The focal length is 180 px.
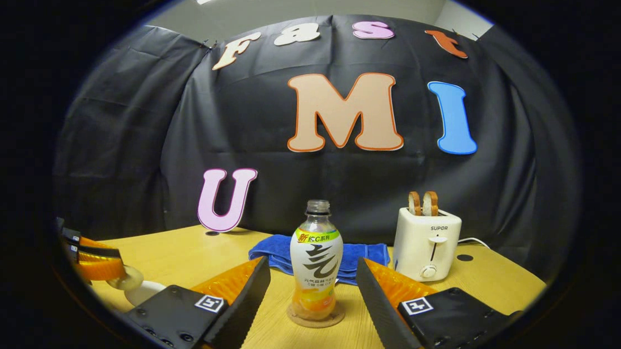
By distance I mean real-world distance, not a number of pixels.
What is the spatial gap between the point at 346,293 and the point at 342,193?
34.0 cm

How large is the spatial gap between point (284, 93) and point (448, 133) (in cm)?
58.8

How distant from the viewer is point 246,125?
0.652 m

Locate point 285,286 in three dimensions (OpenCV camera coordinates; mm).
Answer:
(-54, 253, 287)

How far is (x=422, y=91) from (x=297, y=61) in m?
0.501

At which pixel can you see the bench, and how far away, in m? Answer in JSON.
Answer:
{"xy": [185, 252], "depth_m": 0.387}

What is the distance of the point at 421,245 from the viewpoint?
254mm

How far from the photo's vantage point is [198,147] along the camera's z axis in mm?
672

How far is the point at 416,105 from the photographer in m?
0.458

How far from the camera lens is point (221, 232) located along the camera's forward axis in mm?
588

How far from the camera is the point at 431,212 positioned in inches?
12.76

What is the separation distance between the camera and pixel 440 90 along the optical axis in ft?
1.392

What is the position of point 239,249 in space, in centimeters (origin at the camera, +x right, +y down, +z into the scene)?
(-21.6, 25.0, 45.9)

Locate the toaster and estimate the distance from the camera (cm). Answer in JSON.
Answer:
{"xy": [428, 244], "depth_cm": 24.7}

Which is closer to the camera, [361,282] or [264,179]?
[361,282]

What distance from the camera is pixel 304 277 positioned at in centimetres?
16.8

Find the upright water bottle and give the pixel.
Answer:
[316,269]

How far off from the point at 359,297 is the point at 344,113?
0.555 m

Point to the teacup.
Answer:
(144, 290)

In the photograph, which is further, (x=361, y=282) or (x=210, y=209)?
(x=210, y=209)

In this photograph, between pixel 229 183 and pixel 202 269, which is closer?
pixel 202 269
